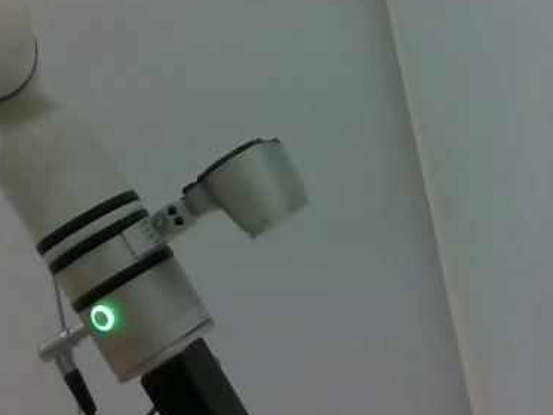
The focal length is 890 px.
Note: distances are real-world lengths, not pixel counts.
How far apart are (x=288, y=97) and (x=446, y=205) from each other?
0.190 meters

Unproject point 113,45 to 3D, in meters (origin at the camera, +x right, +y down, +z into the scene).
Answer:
(-0.142, -0.141, 0.784)

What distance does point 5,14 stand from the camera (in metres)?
0.424

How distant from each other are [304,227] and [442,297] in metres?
0.167

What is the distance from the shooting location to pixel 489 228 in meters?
0.826

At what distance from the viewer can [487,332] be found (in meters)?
0.861

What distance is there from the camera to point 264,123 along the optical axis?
0.831 meters

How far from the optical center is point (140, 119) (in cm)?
78.9

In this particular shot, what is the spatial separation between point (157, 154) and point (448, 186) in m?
0.285

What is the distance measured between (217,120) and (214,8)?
0.104m

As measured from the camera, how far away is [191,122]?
2.643ft

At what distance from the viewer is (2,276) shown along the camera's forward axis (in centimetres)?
74.4

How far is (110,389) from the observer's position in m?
0.770

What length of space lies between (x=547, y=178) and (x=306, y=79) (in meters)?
0.245

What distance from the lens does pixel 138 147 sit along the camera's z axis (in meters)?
0.787

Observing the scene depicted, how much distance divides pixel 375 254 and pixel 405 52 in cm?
20.4

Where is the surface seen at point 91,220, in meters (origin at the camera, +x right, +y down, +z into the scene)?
(-0.091, 0.006, 0.445)

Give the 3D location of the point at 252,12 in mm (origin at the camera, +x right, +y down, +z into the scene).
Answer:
(-22, -182, 833)
